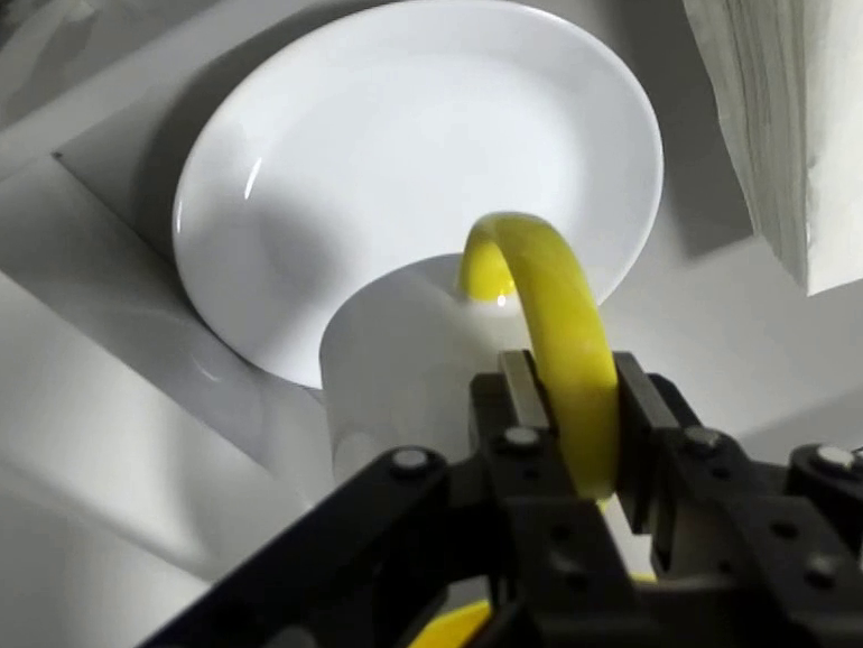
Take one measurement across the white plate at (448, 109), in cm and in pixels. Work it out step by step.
Actual span ≈ 17.7 cm
Edge pixels: (174, 249), (649, 105)
Span in pixels = sqrt((649 - 174)^2 + (249 - 105)^2) = 496 px
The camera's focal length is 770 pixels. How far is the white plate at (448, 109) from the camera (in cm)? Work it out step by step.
Depth = focal length * actual span / span in pixels = 770 * 17.7 / 496 = 27.5 cm
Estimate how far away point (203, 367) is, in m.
0.29
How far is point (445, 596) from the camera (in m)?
0.12
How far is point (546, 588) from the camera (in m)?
0.09
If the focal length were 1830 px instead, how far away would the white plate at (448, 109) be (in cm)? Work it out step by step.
Depth = focal length * actual span / span in pixels = 1830 * 17.7 / 496 = 65.3 cm
